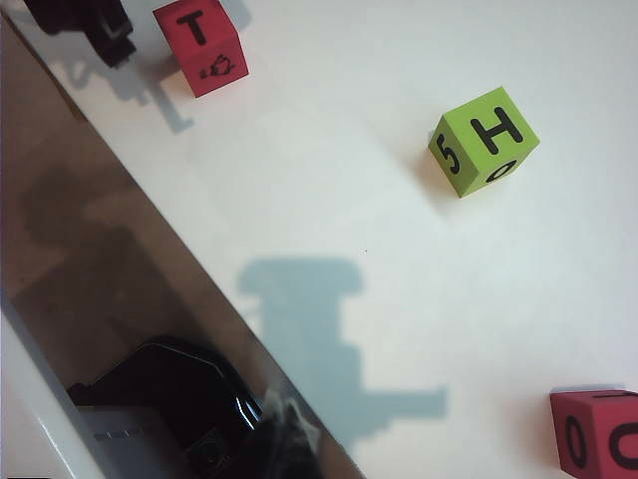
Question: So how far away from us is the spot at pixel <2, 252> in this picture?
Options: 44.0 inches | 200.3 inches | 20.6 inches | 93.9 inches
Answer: 44.0 inches

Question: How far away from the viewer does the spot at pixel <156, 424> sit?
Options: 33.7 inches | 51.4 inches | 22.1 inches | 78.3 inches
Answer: 33.7 inches

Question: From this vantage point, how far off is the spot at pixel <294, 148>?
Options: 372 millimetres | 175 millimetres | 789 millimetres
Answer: 372 millimetres

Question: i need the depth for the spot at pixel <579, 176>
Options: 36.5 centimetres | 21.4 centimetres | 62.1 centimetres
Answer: 36.5 centimetres

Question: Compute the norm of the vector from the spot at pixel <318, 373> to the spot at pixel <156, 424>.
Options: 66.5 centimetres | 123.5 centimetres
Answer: 66.5 centimetres

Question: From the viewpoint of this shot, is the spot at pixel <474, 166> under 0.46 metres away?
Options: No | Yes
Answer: Yes

